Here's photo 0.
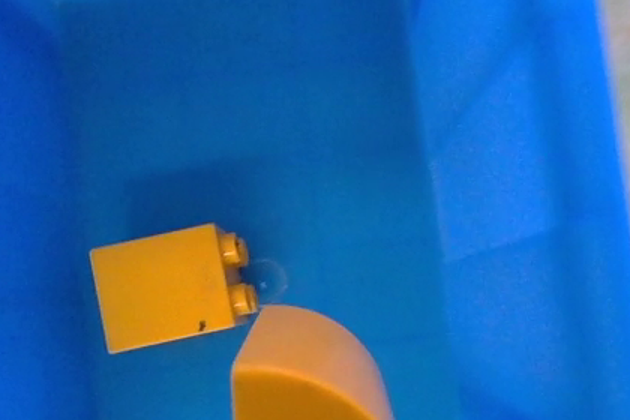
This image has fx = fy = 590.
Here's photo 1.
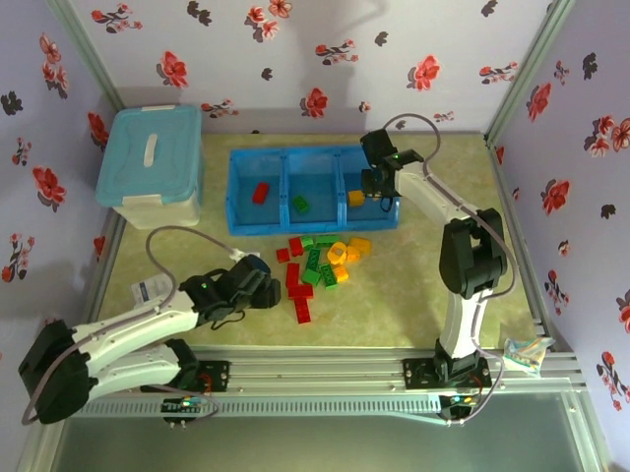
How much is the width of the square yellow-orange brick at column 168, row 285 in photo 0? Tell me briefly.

Close to 43 mm.

